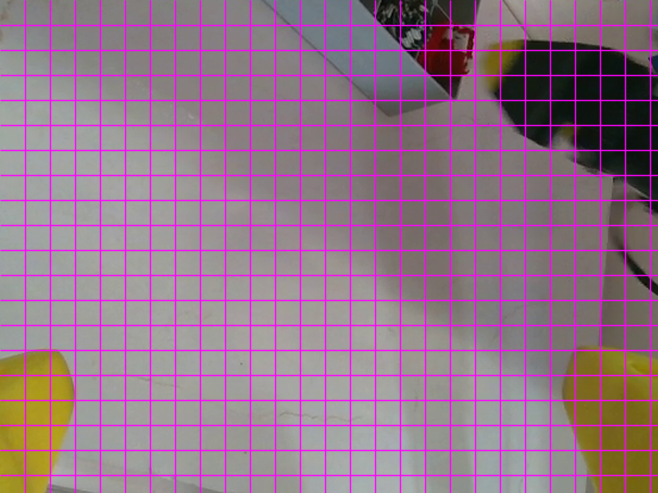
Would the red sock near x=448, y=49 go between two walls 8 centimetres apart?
yes
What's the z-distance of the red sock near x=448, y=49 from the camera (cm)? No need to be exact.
46
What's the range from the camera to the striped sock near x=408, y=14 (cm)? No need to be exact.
45
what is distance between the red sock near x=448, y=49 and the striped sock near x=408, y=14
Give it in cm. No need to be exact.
5
